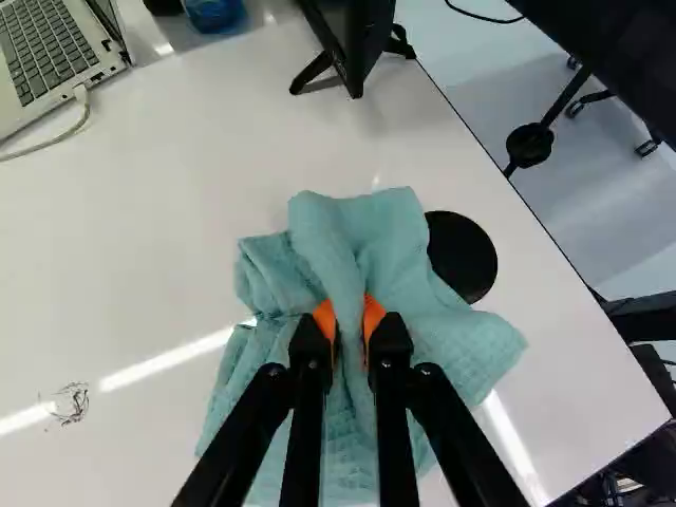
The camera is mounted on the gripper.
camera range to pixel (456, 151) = 26 cm
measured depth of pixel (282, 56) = 30 cm
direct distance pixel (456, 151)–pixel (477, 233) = 9 cm
